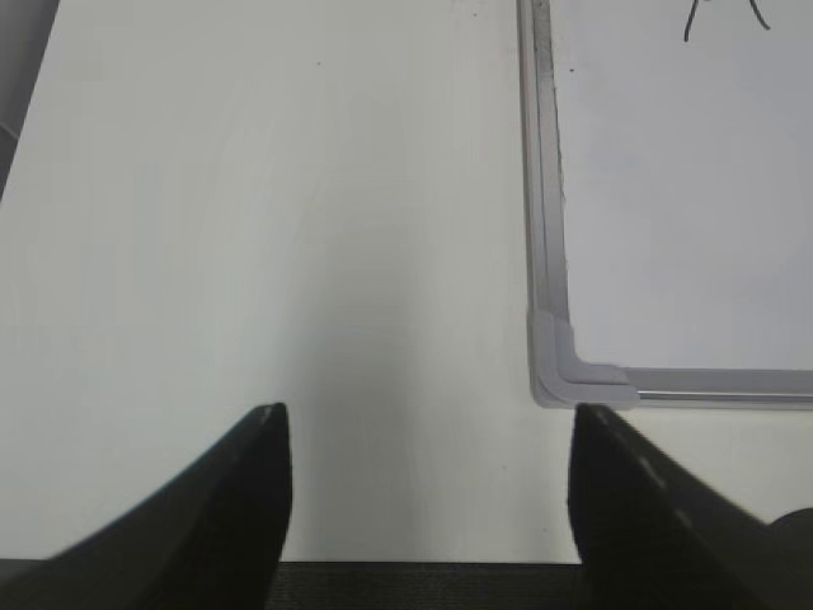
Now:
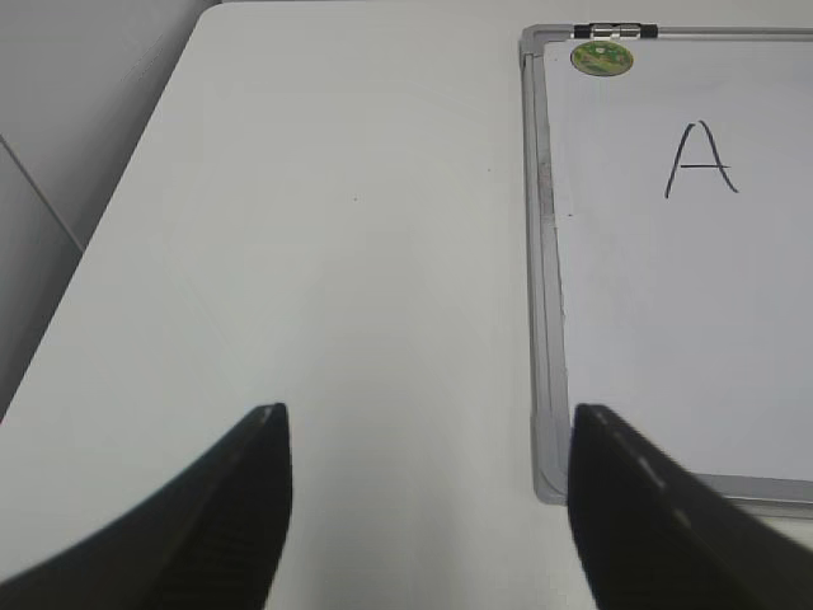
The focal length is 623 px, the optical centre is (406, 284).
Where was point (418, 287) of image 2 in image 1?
[397, 172]
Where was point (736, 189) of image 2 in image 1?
[767, 26]
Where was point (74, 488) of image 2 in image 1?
[41, 420]
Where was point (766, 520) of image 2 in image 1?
[779, 414]
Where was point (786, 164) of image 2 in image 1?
out of view
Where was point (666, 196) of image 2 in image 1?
[685, 38]
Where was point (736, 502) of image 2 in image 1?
[747, 397]
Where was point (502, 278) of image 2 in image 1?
[493, 155]
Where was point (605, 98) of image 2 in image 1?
out of view
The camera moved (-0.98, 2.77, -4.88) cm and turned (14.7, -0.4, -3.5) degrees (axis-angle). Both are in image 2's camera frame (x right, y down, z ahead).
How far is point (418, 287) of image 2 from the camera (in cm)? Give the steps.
Match in image 1: (397, 172)
Lens distortion: small
Without the rotation = (397, 172) rotated by (-14.7, 0.4, 3.5) degrees = (403, 333)
Shift in y = 333 - 287 = 46 px
Pixels from centre = 333 - 284 = 49 px
Depth = (focal length × move down - pixels from centre × move ahead) / shift = (623 × 2.77 - 49 × (-4.88)) / 46 = (1725.71 - (-239.12)) / 46 = 1964.83 / 46 = 42.7 cm
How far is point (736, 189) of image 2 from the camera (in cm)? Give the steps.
Match in image 1: (767, 26)
Lens distortion: small
Without the rotation = (767, 26) rotated by (-14.7, 0.4, 3.5) degrees = (759, 219)
Shift in y = 219 - 189 = 30 px
Pixels from centre = 219 - 284 = -65 px
Depth = (focal length × move down - pixels from centre × move ahead) / shift = (623 × 2.77 - (-65) × (-4.88)) / 30 = (1725.71 - 317.2) / 30 = 1408.51 / 30 = 47.0 cm
